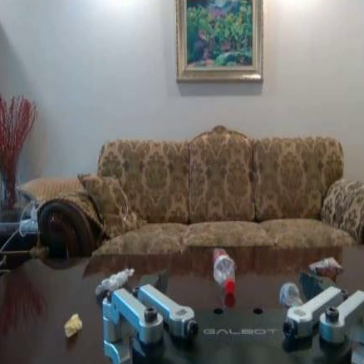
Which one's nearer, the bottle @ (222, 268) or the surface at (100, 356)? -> surface at (100, 356)
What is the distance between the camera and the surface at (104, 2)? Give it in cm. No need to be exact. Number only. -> 256
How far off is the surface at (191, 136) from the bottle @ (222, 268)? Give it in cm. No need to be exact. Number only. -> 175
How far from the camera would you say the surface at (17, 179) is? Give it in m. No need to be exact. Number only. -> 2.67
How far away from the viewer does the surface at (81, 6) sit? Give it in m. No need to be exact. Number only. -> 2.59
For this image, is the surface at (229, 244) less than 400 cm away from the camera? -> yes
